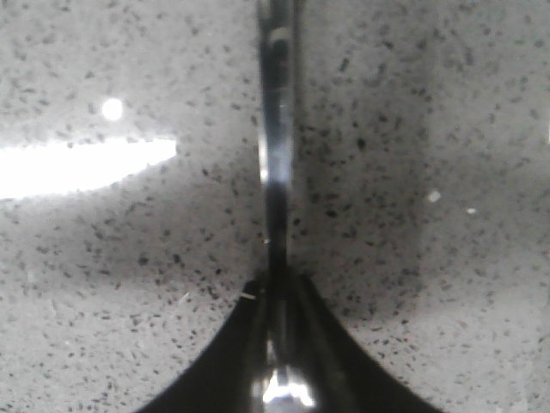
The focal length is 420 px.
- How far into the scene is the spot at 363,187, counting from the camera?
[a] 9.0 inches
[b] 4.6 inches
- [b]
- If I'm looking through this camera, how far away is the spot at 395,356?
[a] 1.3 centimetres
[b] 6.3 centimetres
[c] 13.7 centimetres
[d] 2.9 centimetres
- [c]
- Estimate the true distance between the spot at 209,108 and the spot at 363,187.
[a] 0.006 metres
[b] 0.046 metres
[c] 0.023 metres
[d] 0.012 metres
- [b]
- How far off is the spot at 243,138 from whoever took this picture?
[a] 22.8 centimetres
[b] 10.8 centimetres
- [b]
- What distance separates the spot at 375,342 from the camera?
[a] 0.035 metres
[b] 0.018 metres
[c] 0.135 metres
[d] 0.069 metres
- [c]
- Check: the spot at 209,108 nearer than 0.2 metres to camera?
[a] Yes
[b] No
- [a]
